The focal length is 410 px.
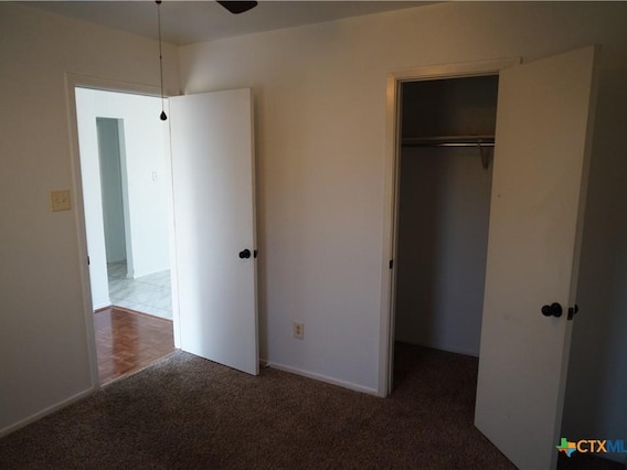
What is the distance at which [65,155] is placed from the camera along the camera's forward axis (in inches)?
96.6

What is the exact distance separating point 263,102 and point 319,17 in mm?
670

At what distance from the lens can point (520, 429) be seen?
2092mm

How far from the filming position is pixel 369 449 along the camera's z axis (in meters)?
2.24

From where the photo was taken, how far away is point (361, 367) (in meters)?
2.81

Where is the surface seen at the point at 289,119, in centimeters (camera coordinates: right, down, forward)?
(-16, -79, 280)

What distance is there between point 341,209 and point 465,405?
58.4 inches

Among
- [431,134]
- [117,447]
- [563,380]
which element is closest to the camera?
[563,380]

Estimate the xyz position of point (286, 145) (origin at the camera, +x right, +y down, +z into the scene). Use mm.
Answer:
(-189, -622, 2835)

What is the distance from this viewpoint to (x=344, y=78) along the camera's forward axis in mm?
2576

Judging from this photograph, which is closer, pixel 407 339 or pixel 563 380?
pixel 563 380

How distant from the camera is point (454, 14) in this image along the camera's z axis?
2.26 metres

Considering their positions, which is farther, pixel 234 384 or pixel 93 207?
pixel 93 207

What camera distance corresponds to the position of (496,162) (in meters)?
2.16

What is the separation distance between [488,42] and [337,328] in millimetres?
1943

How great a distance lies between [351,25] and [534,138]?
1.28 m

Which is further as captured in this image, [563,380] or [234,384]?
[234,384]

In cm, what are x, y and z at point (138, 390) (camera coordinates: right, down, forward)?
(-121, 107, 280)

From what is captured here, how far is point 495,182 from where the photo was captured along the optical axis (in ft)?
7.12

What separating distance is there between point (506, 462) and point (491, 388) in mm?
356

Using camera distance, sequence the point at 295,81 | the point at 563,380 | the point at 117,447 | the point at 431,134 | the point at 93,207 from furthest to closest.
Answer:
the point at 93,207, the point at 431,134, the point at 295,81, the point at 117,447, the point at 563,380

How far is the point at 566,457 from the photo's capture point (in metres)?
2.23

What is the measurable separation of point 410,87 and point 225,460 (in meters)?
2.92
